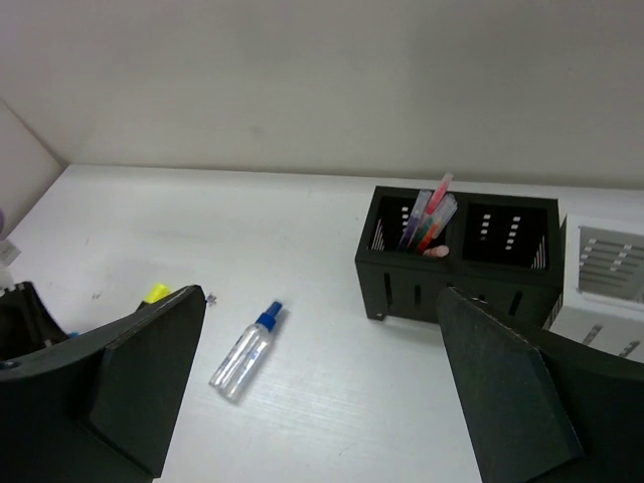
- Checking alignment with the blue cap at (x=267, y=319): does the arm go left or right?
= left
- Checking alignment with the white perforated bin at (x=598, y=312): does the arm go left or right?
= right
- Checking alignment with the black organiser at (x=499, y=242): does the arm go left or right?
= right
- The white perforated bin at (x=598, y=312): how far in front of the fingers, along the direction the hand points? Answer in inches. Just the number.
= 3.3
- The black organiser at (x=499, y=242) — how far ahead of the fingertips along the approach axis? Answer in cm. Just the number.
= 20.9
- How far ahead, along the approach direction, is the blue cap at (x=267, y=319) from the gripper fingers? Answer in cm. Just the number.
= 17.0
